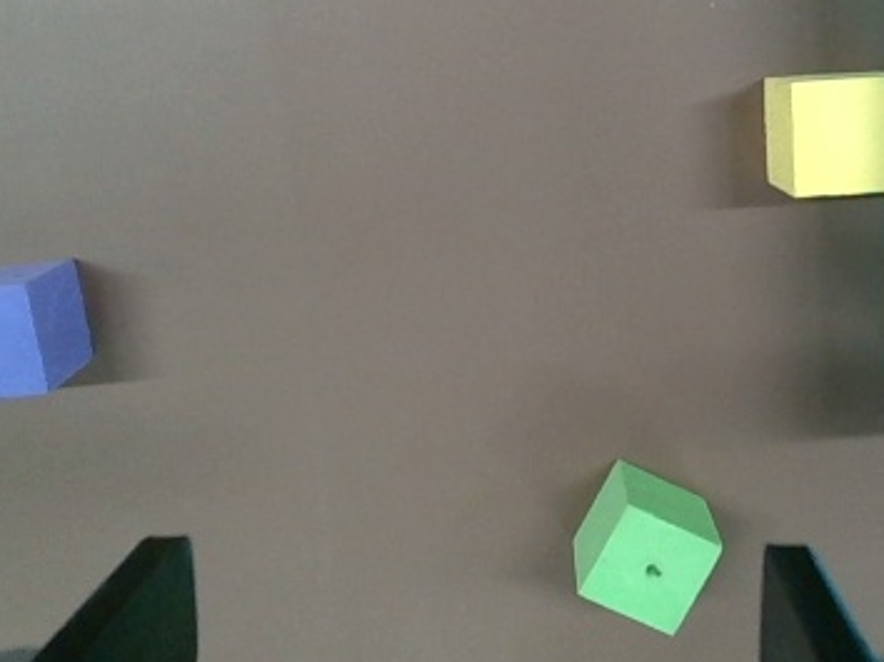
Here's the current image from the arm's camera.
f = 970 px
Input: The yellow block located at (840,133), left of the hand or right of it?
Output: Right for the yellow block located at (840,133).
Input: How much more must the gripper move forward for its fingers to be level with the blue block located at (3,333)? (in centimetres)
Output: It's 33.5 cm.
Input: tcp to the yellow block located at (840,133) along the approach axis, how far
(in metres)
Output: Still 0.330 m.
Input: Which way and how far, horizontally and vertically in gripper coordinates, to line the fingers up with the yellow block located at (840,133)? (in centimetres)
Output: Go 16.0 cm to the right and 6.2 cm up.
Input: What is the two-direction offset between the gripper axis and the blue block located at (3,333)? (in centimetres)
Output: Aligning the claw with the blue block located at (3,333) in the tool frame takes 27.0 cm to the left and 4.1 cm down.
